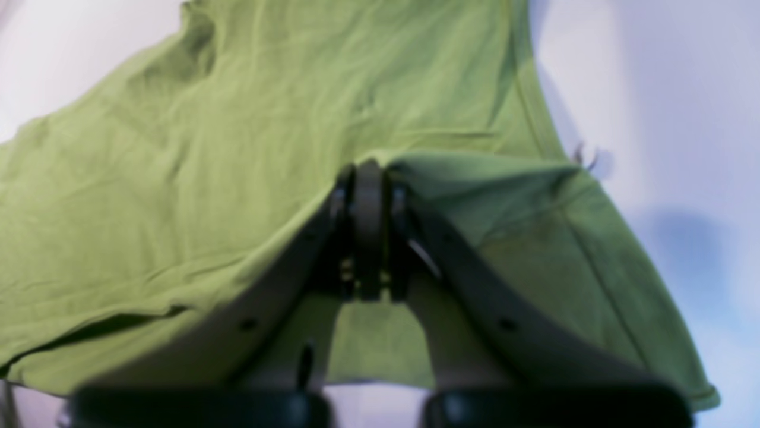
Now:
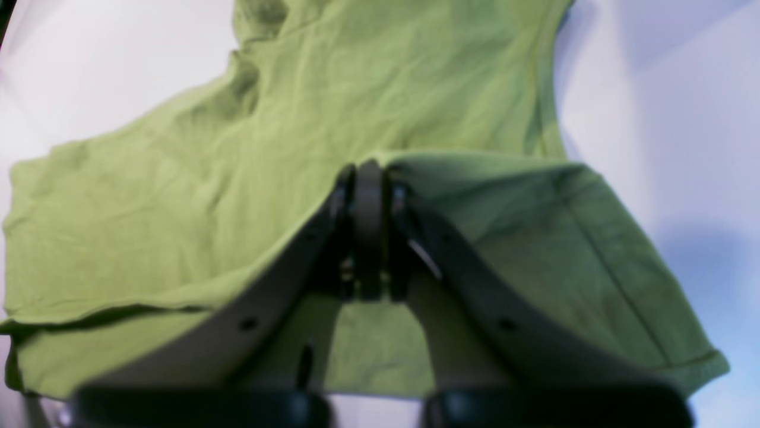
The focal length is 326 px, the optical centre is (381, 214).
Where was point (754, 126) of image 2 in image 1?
[749, 50]
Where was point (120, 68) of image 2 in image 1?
[72, 34]
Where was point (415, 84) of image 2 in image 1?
[380, 27]
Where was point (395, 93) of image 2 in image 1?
[359, 39]
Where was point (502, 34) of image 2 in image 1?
out of view
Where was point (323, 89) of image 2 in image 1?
[282, 40]
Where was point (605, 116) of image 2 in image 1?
[586, 48]
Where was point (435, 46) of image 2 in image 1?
out of view
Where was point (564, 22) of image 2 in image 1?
out of view
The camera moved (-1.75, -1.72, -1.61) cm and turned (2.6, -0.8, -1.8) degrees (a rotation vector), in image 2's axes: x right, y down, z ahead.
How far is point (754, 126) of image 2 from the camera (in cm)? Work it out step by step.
Match in image 1: (749, 50)
Lens distortion: too large to triangulate
Estimated depth ≈ 15.1 cm
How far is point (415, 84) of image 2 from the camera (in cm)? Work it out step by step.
Match in image 1: (380, 27)
Lens distortion: small
Corrected for the turn = (380, 27) rotated by (-2.6, 0.8, 1.8) degrees = (390, 46)
Shift in y = 46 − 84 = -38 px
Pixels from centre = 46 − 214 = -168 px
Depth = (focal length × move down − pixels from centre × move ahead) ÷ shift = (326 × (-1.72) − (-168) × (-1.61)) ÷ (-38) = (-560.72 − 270.48) ÷ (-38) = -831.2 ÷ (-38) = 21.9 cm
